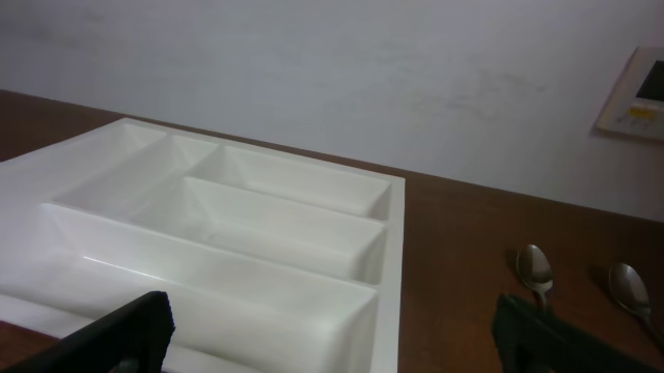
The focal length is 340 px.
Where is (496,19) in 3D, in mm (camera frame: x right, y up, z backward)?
(243, 241, -484)

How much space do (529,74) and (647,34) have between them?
0.146 metres

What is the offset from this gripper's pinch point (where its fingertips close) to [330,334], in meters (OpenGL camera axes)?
(0.001, -0.095, -0.199)

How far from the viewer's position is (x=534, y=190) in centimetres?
59.1

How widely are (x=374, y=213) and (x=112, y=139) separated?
1.267 feet

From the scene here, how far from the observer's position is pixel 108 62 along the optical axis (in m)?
0.621

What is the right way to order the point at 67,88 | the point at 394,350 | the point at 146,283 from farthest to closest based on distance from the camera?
the point at 67,88 > the point at 146,283 > the point at 394,350

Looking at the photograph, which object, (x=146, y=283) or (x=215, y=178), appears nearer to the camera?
(x=146, y=283)

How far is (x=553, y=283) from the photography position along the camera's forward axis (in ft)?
1.296

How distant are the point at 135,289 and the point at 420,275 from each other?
0.289m

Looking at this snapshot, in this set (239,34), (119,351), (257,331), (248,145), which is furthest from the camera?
(239,34)

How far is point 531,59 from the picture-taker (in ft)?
1.637

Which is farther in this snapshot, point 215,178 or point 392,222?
point 215,178

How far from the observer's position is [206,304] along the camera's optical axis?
30.4cm

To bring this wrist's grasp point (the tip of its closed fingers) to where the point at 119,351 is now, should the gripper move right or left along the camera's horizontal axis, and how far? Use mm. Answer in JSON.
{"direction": "left", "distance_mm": 45}

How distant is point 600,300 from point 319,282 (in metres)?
0.335

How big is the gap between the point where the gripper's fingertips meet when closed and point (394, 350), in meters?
0.162

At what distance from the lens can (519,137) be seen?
554 mm

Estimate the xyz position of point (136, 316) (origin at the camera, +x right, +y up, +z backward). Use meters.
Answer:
(-0.045, -0.031, -0.078)

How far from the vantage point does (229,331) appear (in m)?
0.284

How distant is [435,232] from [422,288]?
11.6 cm

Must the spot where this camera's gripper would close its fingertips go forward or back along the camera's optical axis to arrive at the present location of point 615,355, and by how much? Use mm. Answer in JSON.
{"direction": "back", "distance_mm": 35}

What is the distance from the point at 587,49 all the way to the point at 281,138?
0.499 m

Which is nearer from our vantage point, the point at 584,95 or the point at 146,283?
the point at 146,283

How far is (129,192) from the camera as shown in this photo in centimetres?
40.6

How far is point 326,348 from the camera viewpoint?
0.925ft

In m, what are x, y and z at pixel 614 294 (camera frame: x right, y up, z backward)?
(0.332, -0.127, -0.387)
